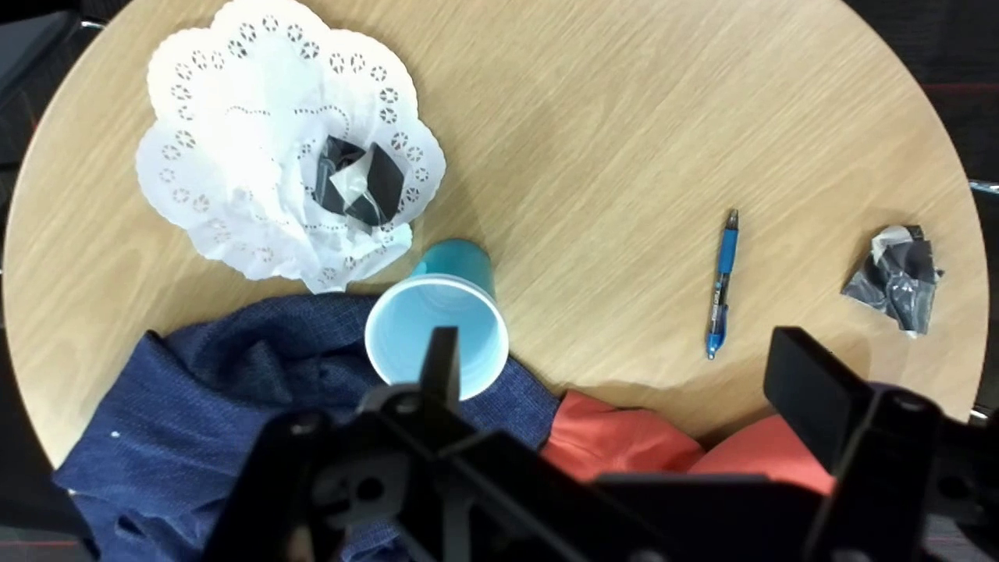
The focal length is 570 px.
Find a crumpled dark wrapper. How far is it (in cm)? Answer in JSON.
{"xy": [382, 183], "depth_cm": 42.8}
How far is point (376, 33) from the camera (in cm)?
41.8
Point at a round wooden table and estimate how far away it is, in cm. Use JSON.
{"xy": [592, 116], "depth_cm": 43.6}
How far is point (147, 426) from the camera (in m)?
0.488
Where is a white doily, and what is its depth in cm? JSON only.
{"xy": [249, 148], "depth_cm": 44.2}
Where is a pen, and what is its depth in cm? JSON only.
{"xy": [723, 266], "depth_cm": 46.9}
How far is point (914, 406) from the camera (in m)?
0.113
